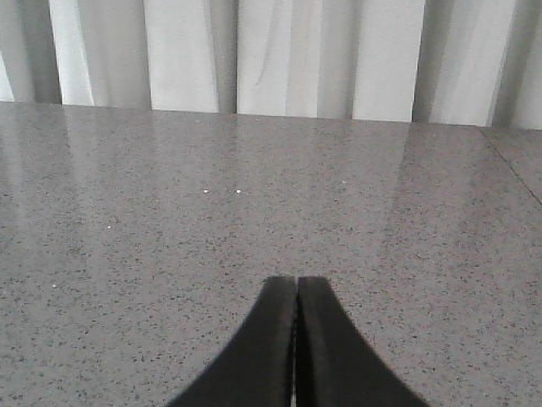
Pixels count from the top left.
The nearer to the camera, of the spot at pixel x=82, y=178 and the spot at pixel x=120, y=386, is the spot at pixel x=120, y=386.
As for the spot at pixel x=234, y=3 and the spot at pixel x=220, y=174, the farther away is the spot at pixel x=234, y=3.
Looking through the camera, the spot at pixel x=466, y=13 is about 74.4 cm away.
Along the camera's viewing axis, the spot at pixel x=145, y=228 is 54.9 cm out.
In this image, the depth of the spot at pixel x=208, y=2 is roughly 75.0 cm.
